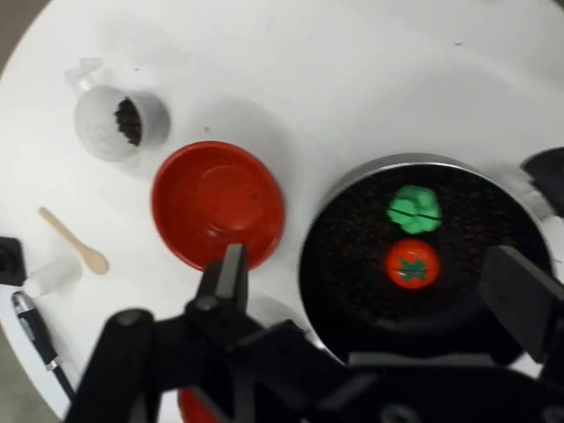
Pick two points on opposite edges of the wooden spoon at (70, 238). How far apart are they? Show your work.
Actual size: about 13.1 cm
Edge pixels: (38, 209), (107, 271)
Apparent size = sqrt((107 - 38)^2 + (271 - 209)^2) = 93 px
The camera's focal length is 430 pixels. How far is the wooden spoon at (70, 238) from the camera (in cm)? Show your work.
Depth = focal length * actual size / apparent size = 430 * 13.1 / 93 = 60.6 cm
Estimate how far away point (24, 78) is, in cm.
56.6
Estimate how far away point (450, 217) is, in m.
0.49
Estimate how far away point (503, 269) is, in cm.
14.7
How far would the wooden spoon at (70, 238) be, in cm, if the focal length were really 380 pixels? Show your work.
Depth = focal length * actual size / apparent size = 380 * 13.1 / 93 = 53.5 cm
